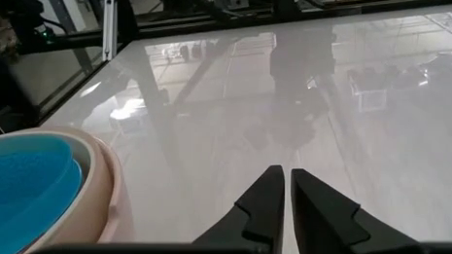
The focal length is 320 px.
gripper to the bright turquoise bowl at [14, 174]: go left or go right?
I'd say left.
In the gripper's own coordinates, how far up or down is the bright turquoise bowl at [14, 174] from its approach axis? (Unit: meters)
It's 0.045 meters down.
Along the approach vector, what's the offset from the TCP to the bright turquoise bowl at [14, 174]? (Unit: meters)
0.083 meters or so.
